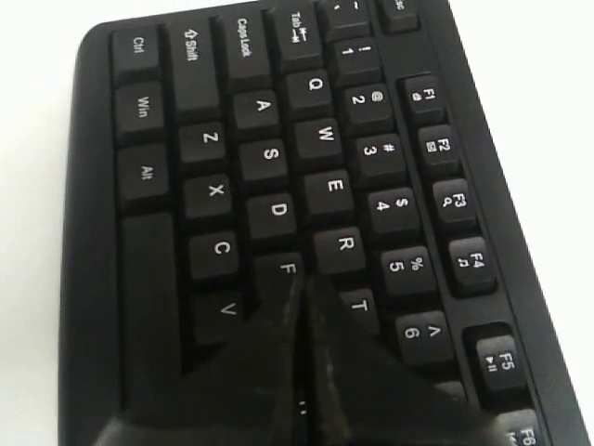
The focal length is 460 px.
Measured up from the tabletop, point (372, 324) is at 0.020 m.
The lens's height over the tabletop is 0.158 m.
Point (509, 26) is 0.000 m above the tabletop.
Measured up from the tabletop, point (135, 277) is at 0.016 m.
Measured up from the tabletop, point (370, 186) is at 0.017 m.
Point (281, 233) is 0.019 m above the tabletop.
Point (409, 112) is 0.018 m above the tabletop.
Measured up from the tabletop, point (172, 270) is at 0.017 m.
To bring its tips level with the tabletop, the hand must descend 0.033 m.
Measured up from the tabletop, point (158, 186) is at 0.016 m.
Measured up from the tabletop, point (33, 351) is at 0.000 m.
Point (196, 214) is 0.018 m above the tabletop.
